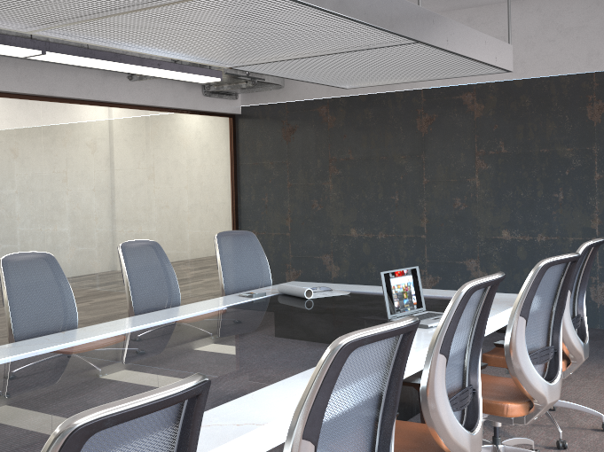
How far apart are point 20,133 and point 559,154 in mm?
5324

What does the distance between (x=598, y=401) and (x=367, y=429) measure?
12.0ft

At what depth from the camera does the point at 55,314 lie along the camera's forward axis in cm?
454

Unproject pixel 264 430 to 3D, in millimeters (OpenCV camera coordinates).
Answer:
(-121, 658, 2553)

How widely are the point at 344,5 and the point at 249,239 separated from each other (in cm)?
292

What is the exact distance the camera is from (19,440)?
96.1 inches

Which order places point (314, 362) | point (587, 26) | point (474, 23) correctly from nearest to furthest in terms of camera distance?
point (314, 362)
point (587, 26)
point (474, 23)

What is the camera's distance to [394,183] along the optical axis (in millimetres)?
9067

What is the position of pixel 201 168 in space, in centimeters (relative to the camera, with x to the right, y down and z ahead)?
(-124, -71, 964)

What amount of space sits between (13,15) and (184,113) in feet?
19.3

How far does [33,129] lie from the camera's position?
292 inches

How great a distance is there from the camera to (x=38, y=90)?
24.0 ft

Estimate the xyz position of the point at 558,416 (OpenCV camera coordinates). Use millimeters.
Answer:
(1619, 1208, 5129)

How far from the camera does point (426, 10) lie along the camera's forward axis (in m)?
4.43

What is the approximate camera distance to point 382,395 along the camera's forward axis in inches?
93.3

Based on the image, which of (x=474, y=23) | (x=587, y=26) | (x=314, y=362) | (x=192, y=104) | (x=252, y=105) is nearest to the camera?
(x=314, y=362)

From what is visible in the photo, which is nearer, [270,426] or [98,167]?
[270,426]

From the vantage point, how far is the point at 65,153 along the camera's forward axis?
25.5 ft

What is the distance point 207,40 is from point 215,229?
19.0 feet

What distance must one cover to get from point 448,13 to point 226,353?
19.9ft

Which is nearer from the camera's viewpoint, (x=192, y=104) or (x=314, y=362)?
(x=314, y=362)

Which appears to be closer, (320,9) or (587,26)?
(320,9)

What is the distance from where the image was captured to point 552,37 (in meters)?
8.07
